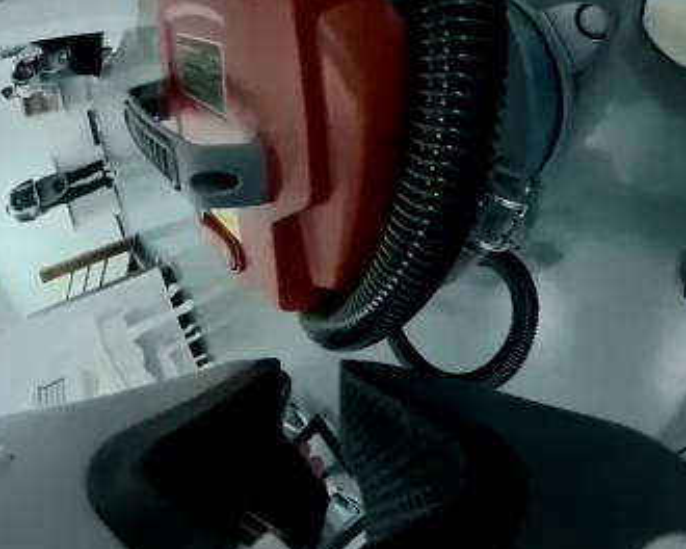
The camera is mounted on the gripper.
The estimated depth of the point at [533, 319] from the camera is 0.40 m.
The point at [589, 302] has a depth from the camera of 0.44 m.
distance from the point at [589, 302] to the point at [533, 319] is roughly 0.13 m
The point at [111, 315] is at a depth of 2.25 m.
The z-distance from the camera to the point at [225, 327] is 2.00 m.
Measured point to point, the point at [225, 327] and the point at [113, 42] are 2.29 m apart.
